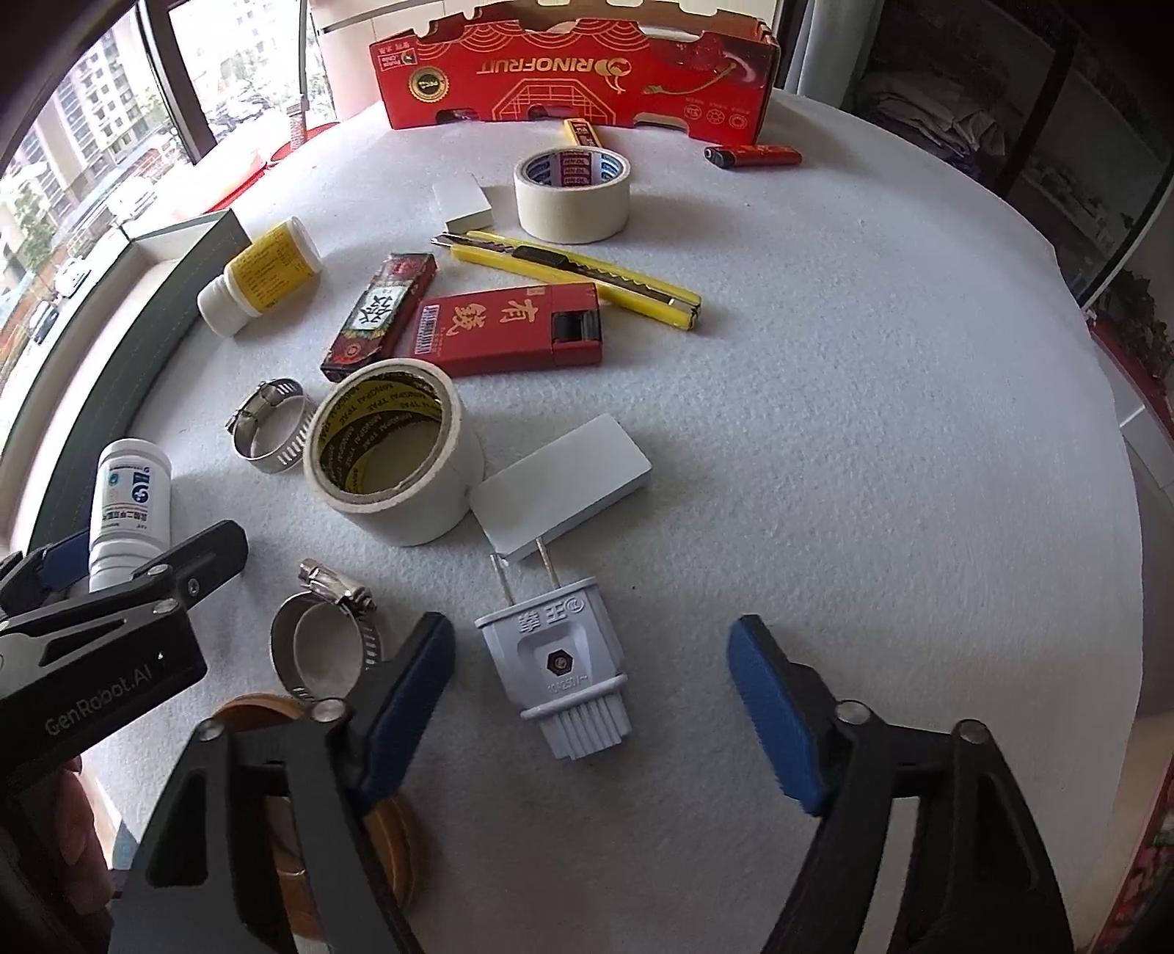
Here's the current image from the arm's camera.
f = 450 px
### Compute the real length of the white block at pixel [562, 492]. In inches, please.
2.0 inches, roughly.

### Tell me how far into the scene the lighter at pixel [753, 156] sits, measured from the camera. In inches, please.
About 8.3 inches from the camera.

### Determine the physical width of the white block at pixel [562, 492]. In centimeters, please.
About 2.5 centimeters.

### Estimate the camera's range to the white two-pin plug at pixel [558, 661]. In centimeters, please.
About 10.4 centimeters from the camera.

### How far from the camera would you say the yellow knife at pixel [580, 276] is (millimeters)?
About 160 millimeters from the camera.

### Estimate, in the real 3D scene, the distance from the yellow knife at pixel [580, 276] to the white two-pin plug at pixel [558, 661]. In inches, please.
5.4 inches

